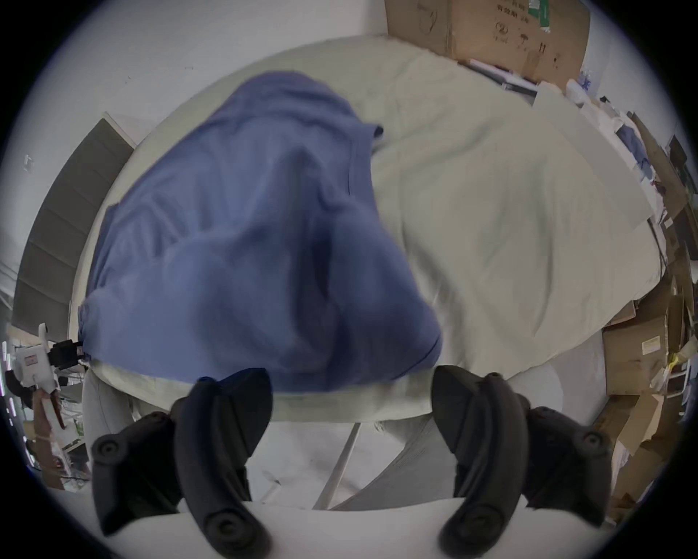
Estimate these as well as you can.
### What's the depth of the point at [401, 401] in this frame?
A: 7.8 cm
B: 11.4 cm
B

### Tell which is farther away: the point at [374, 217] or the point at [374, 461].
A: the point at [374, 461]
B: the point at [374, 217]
A

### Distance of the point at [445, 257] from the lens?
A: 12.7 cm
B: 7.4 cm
A

